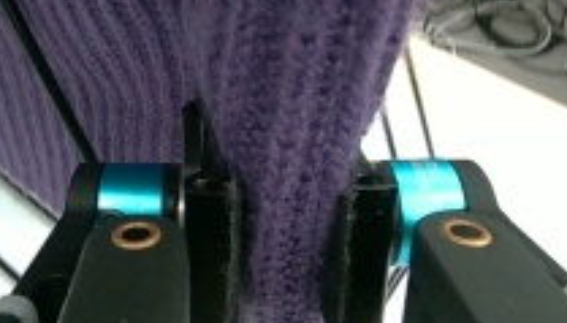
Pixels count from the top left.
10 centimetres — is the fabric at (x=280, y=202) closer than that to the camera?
yes

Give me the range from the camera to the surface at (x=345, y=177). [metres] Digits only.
0.082

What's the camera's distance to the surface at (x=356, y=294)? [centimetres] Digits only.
9.1

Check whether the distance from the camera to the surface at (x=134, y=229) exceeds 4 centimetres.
yes

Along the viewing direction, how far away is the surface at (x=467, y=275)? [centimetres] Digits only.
6.7

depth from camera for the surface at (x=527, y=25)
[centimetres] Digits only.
160.6

